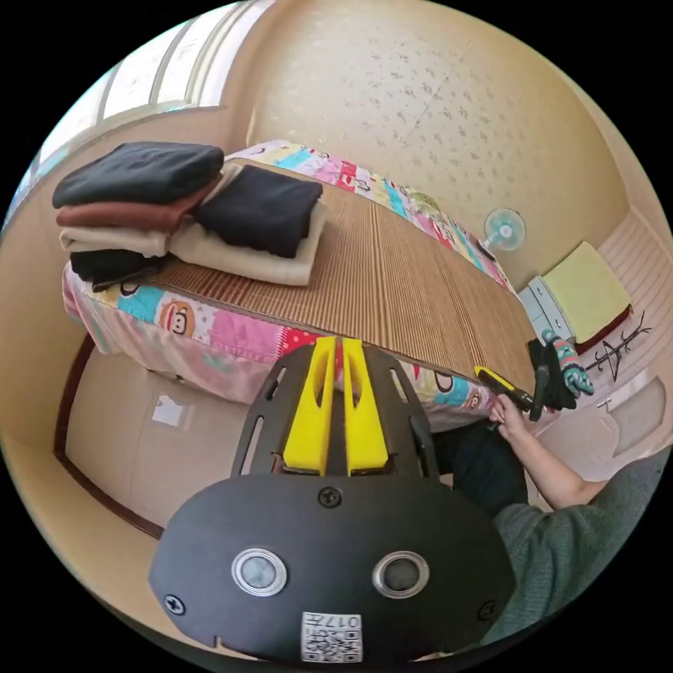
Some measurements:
(1) closer to camera: the spot at pixel (x=369, y=235) or the spot at pixel (x=467, y=359)?
Solution: the spot at pixel (x=467, y=359)
(2) More than 90 cm between the camera and the spot at pixel (x=474, y=471)?
Solution: no
(3) Kindly provide the distance between the spot at pixel (x=460, y=260) and the spot at pixel (x=474, y=471). [cm]
Solution: 105.7 cm
